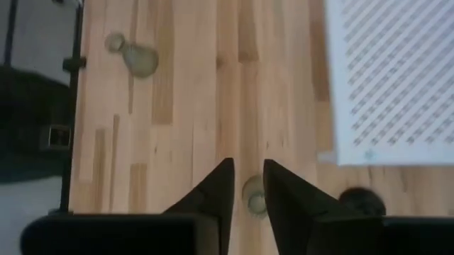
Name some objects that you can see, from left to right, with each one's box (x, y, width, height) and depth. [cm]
- grey-green chess pawn: [105, 33, 54, 45]; 44.7 cm
- grey-green chess pawn: [242, 175, 25, 44]; 39.3 cm
- white perforated plastic tray: [326, 0, 128, 165]; 23.1 cm

